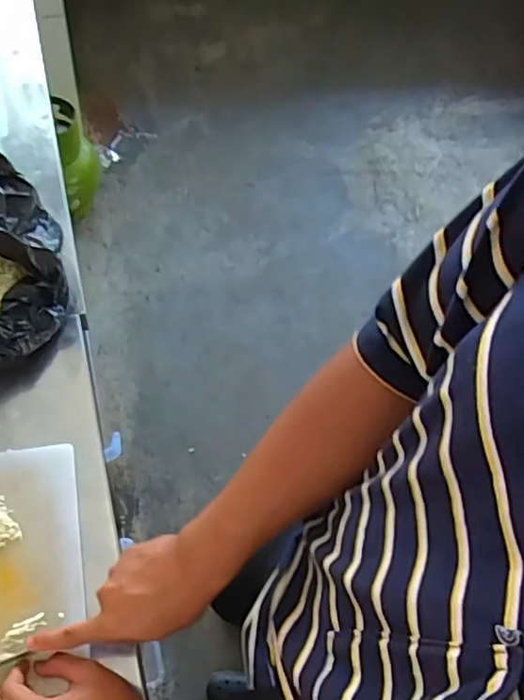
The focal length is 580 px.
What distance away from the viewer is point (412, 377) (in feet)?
1.380

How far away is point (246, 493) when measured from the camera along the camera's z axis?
45.0cm

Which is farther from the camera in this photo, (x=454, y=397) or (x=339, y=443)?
(x=339, y=443)

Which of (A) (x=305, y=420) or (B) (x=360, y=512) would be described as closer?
(B) (x=360, y=512)

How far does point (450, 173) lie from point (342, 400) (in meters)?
1.880

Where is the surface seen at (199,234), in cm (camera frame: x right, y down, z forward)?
(-20.8, -33.7, 188.3)

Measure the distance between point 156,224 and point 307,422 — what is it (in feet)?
5.052

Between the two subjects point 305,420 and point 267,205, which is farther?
point 267,205

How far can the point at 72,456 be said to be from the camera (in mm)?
613

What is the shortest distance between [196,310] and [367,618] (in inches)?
55.49

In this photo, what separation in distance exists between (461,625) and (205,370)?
1.373 meters

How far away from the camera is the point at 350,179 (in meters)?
2.074

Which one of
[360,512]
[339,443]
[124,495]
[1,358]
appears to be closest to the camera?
[360,512]

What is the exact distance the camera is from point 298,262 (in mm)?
1888

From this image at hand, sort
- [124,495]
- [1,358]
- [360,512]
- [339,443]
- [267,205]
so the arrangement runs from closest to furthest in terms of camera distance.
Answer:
[360,512] < [339,443] < [1,358] < [124,495] < [267,205]

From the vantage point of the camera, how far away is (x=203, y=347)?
165.4 cm

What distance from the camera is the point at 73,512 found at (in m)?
0.576

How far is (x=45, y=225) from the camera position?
0.700 metres

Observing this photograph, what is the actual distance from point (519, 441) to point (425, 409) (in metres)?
0.085

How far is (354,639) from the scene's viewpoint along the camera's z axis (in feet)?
1.131

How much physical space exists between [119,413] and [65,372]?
32.43 inches

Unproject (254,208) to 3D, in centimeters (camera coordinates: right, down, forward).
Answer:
(-4.0, -41.8, 195.0)

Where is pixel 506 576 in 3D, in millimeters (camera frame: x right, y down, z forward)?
(103, 99, 253)
